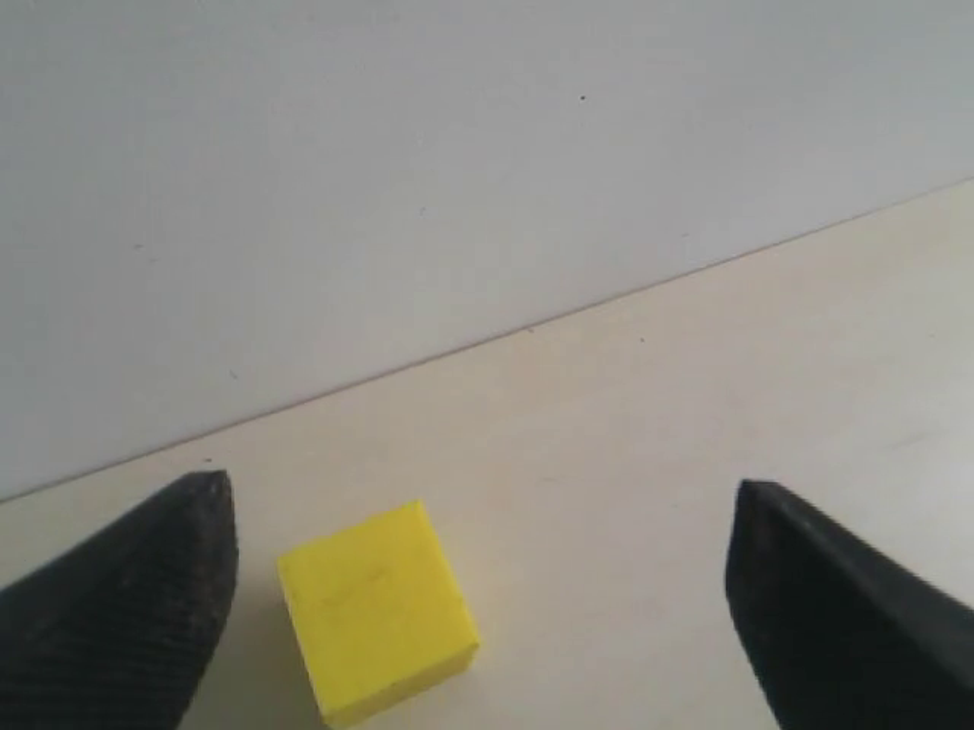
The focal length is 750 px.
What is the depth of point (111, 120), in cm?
20.1
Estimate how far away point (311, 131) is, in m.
0.233
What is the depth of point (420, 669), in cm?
26.4
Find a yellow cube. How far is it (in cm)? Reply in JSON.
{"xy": [384, 622], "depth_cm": 27.1}
